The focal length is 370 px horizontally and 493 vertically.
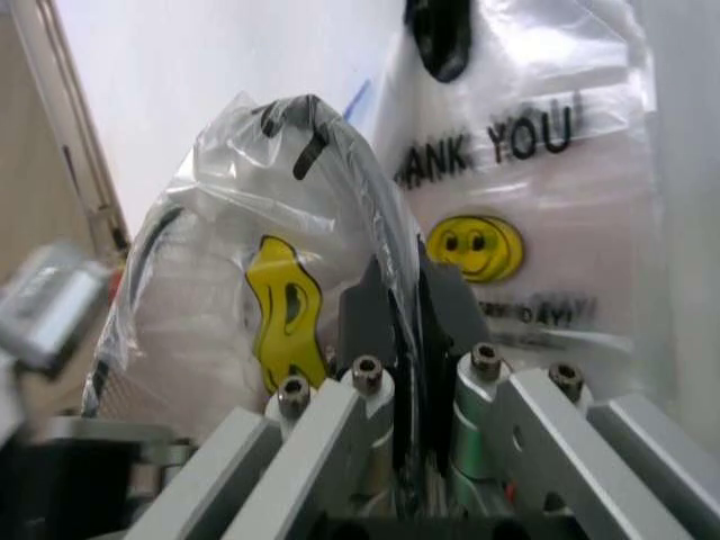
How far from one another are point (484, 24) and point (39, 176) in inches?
89.68

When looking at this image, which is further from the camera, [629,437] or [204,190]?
[204,190]

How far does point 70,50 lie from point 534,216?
939 millimetres

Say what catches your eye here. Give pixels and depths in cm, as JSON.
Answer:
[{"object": "garbage bag", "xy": [281, 280], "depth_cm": 17.3}]

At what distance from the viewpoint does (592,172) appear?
12.49 inches

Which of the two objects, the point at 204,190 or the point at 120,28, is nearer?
the point at 204,190

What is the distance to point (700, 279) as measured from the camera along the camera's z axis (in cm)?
34.1

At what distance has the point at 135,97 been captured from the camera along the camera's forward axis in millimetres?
695

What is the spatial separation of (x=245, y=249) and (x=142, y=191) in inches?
28.07

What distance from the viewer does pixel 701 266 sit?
33.8cm

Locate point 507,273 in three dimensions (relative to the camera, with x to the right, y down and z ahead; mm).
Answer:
(161, 1, 392)

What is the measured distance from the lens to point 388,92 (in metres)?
0.388

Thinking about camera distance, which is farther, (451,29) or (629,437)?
(451,29)

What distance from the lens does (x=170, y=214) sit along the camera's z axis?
190 mm

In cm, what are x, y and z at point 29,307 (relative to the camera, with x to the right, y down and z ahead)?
(-14.3, 1.2, 15.8)

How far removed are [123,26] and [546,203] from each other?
740 mm

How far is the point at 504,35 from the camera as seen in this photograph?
34.3cm

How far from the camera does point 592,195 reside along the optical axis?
0.321 m
